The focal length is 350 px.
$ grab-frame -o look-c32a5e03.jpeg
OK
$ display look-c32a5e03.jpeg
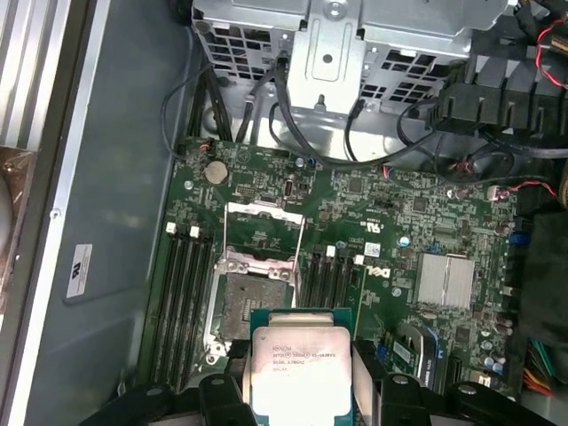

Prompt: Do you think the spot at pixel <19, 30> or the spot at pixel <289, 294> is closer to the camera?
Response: The spot at pixel <289, 294>.

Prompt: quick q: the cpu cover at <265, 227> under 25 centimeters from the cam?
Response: No.

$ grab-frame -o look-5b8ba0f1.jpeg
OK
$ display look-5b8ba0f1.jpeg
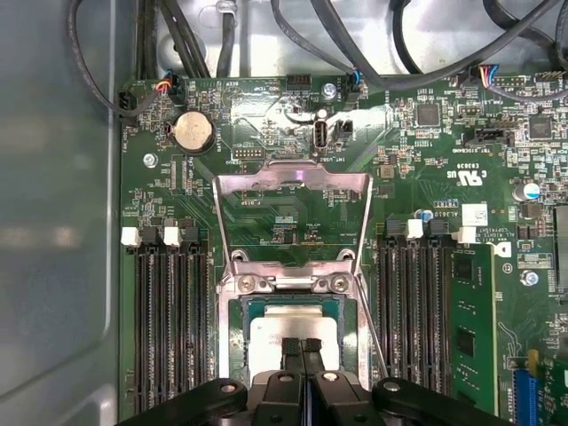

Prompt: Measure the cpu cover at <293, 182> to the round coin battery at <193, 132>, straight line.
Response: 5.7 centimeters.

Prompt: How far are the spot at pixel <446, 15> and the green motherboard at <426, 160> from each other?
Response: 9.0 centimeters.

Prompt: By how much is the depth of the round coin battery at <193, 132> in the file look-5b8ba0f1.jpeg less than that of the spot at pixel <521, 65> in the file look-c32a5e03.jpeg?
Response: 5.5 centimeters.

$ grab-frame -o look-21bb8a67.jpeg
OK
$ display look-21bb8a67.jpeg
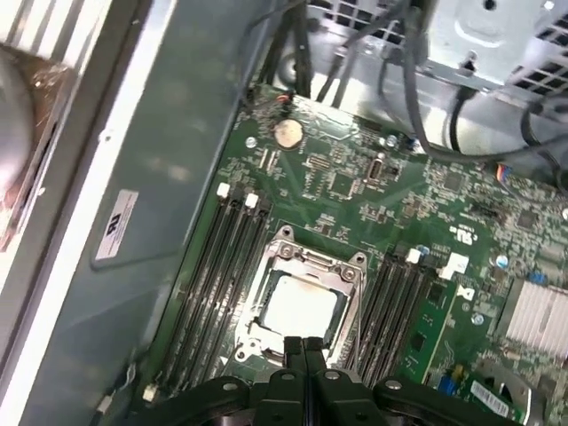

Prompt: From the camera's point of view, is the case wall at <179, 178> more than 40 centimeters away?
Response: No.

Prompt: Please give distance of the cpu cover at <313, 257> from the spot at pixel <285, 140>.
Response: 8.4 centimeters.

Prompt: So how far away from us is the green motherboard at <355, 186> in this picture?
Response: 25.2 centimeters.

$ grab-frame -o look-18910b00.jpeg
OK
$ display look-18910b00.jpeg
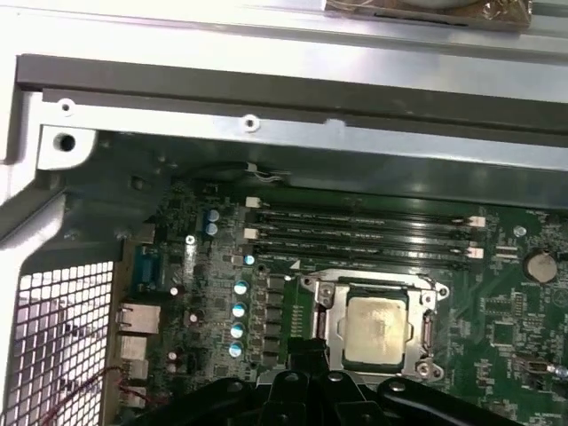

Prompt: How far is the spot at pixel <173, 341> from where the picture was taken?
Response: 23.7 centimeters.

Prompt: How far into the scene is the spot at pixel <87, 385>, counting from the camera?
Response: 18.3 centimeters.

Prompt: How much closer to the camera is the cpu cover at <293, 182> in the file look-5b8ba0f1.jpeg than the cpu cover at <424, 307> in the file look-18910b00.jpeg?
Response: 5.4 centimeters.

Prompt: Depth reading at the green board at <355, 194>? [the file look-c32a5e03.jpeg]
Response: 31.0 centimeters.

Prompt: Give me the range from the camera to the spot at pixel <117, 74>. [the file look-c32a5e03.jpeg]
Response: 19.5 centimeters.

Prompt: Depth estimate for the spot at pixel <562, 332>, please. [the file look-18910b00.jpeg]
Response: 24.3 centimeters.

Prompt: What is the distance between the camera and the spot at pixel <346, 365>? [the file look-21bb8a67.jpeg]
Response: 24.8 centimeters.

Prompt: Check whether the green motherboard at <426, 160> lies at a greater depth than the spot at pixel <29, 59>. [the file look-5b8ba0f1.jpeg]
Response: Yes.

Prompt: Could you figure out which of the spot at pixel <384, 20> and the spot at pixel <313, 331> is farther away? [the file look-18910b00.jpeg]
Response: The spot at pixel <384, 20>.

